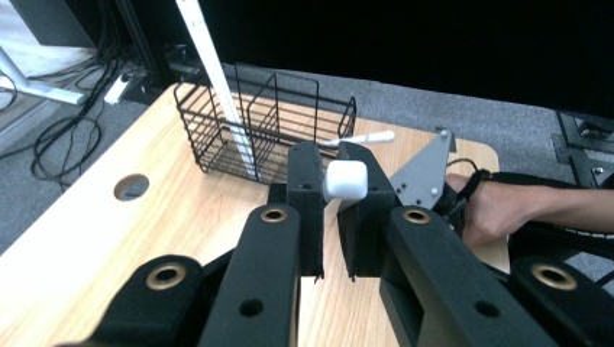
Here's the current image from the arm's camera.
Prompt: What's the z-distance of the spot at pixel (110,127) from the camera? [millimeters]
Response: Looks like 1454 mm.

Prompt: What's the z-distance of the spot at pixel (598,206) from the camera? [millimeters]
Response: Looks like 325 mm.

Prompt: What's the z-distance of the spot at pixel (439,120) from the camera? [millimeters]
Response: Looks like 1504 mm.

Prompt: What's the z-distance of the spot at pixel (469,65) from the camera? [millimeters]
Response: Looks like 1189 mm.

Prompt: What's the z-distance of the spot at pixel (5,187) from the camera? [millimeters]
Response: Looks like 1233 mm.

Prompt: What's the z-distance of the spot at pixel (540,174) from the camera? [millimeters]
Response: Looks like 1303 mm.

